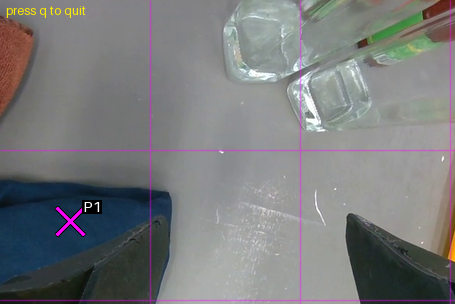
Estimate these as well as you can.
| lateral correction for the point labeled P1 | left |
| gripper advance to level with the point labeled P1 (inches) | 1.6 |
